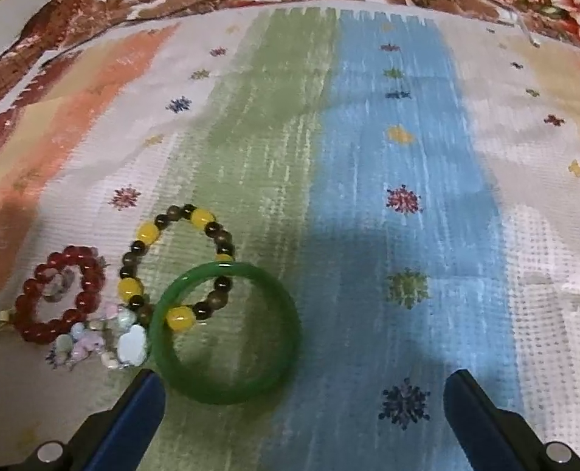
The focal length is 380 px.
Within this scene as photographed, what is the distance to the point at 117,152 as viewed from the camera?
0.286 m

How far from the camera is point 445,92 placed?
0.957 ft

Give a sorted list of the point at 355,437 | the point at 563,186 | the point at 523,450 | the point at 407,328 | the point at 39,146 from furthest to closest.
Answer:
the point at 39,146, the point at 563,186, the point at 407,328, the point at 355,437, the point at 523,450

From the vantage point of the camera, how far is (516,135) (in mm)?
249

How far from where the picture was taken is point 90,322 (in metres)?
0.190

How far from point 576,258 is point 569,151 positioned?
0.115m

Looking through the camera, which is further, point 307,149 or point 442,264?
point 307,149

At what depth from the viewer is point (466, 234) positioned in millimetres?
196

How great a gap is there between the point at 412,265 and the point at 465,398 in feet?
0.345

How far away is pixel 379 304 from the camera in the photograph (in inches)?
7.05

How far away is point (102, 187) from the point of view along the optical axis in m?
0.261

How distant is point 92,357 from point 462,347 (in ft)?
0.632

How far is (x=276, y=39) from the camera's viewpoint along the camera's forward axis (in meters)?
0.383

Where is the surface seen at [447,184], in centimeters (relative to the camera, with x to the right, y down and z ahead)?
(10.0, -3.4, 22.2)

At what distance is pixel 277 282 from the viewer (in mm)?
189

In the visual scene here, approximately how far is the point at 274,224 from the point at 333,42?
10.19 inches

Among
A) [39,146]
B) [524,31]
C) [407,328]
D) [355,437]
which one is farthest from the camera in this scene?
[524,31]

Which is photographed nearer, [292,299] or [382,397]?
[382,397]

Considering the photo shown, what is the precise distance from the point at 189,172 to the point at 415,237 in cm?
16.0

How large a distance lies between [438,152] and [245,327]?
0.573 ft

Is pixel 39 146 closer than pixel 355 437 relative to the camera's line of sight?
No

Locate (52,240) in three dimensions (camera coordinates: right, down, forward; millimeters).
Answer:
(-175, 0, 235)

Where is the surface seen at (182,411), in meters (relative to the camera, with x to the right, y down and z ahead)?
(-0.052, 0.081, 0.156)
